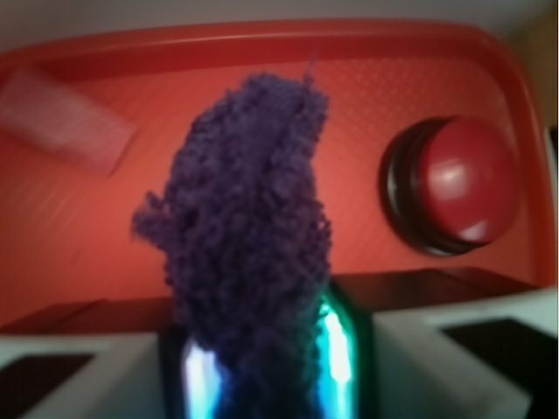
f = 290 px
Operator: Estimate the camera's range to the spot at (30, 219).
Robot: 15.4 centimeters
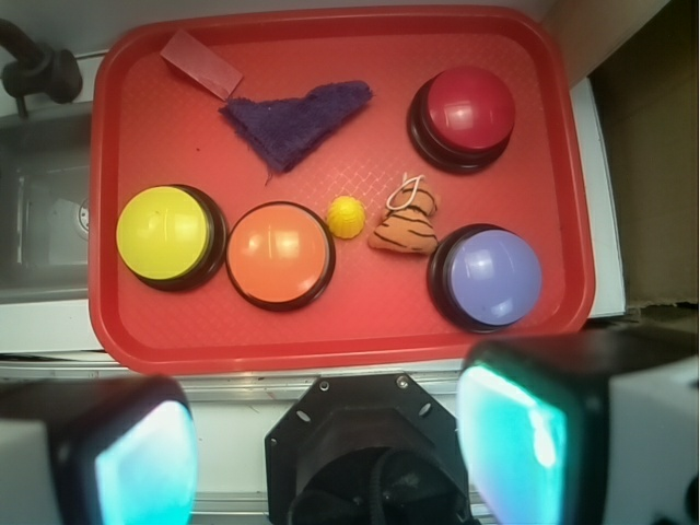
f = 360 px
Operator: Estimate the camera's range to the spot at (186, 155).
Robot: 30.2 centimeters
